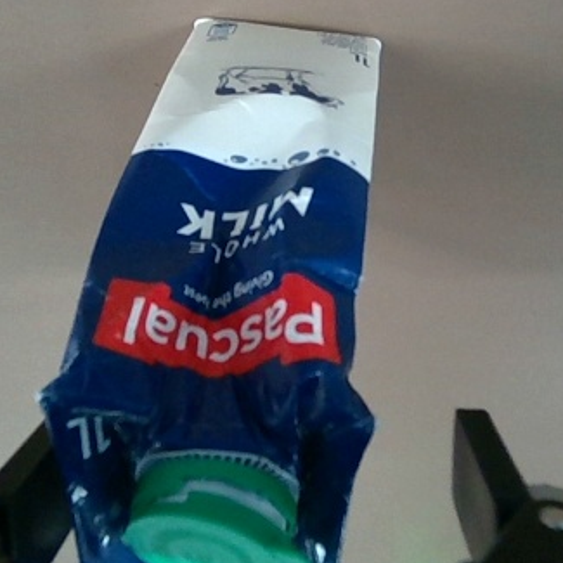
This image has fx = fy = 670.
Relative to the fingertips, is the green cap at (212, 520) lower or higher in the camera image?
lower
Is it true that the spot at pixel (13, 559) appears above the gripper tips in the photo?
no
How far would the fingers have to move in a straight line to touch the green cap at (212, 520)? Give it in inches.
2.1
